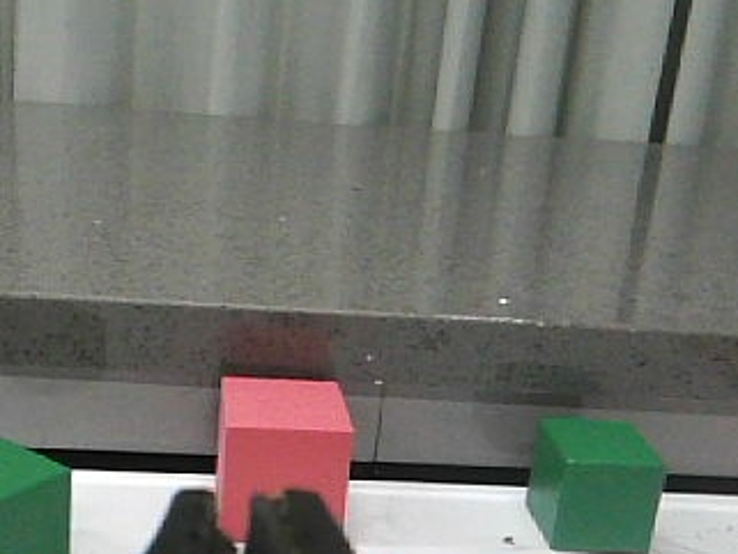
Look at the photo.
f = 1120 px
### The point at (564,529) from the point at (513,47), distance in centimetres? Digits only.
75.8

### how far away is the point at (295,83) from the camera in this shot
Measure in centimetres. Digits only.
120.8

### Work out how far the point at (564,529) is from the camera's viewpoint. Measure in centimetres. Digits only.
55.2

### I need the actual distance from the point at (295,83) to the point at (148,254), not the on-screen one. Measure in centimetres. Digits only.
60.5

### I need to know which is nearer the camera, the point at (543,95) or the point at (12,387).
point at (12,387)

